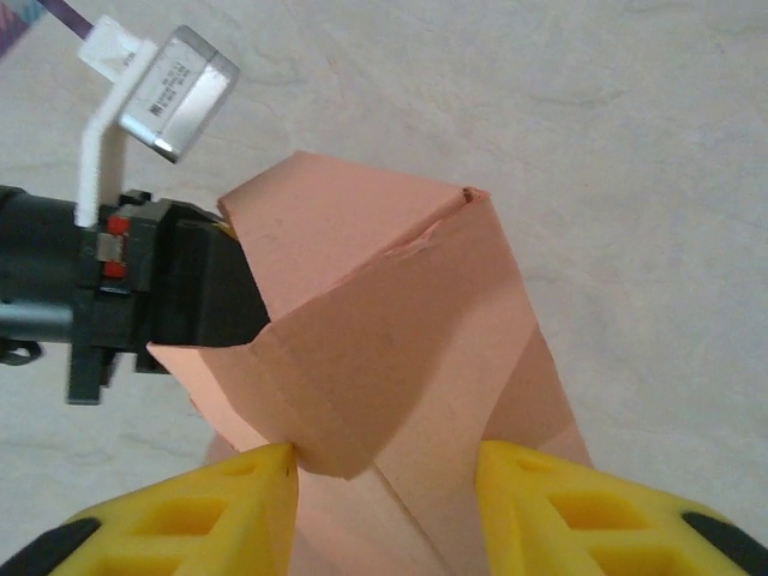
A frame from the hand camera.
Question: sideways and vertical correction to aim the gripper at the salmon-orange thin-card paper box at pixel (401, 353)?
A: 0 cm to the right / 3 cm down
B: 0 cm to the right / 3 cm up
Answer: B

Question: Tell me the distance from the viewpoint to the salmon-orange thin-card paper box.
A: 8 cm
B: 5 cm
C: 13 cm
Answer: A

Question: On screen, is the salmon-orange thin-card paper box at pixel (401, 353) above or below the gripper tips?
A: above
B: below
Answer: A

